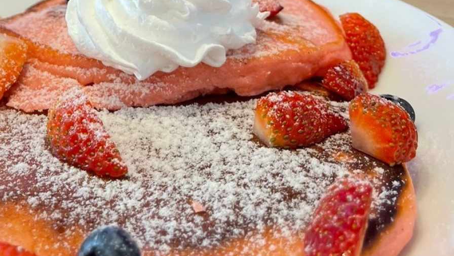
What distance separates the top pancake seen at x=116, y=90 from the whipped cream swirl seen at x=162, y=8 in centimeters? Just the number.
2.9

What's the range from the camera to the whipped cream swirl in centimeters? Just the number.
31.0

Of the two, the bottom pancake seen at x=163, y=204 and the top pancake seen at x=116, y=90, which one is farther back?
top pancake

